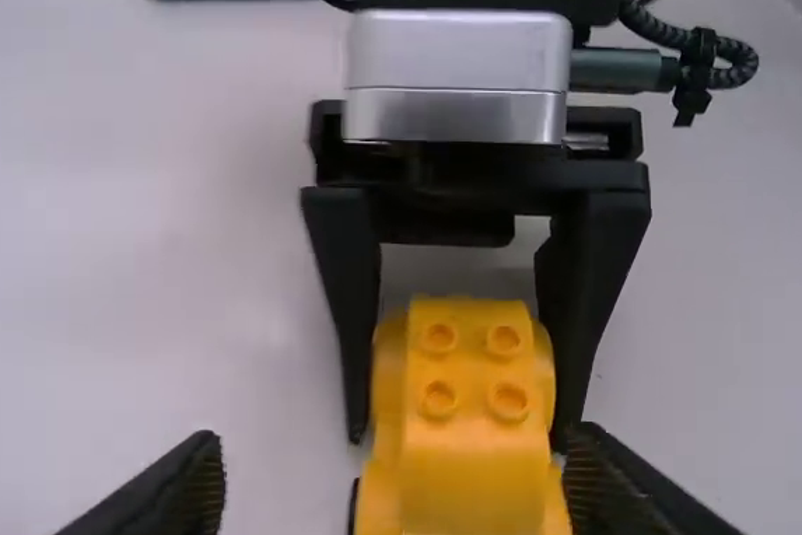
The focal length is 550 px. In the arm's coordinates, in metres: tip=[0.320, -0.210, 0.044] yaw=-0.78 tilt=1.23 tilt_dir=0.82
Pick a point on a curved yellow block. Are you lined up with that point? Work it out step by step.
Curved yellow block: at (461, 504)
Going straight down, the gripper lands at: (412, 524)
Gap right in the image: about 0.011 m
Gap up in the image: about 0.003 m
Image right, in the arm's axes = (cos(yaw), sin(yaw)) = (cos(-0.78), sin(-0.78)) = (0.711, -0.703)
Image up, in the arm's axes = (-sin(yaw), cos(yaw)) = (0.703, 0.711)
Move = gap right * image right + gap up * image up = 0.011 * (0.711, -0.703) + 0.003 * (0.703, 0.711) = (0.010, -0.006) m
Target = tip + move = (0.320, -0.210) + (0.010, -0.006) = (0.330, -0.216) m
Distance to move = sqrt(0.010^2 + (-0.006)^2) = 0.012 m
Lined up (within 0.02 m)? 0.012 < 0.02, so yes
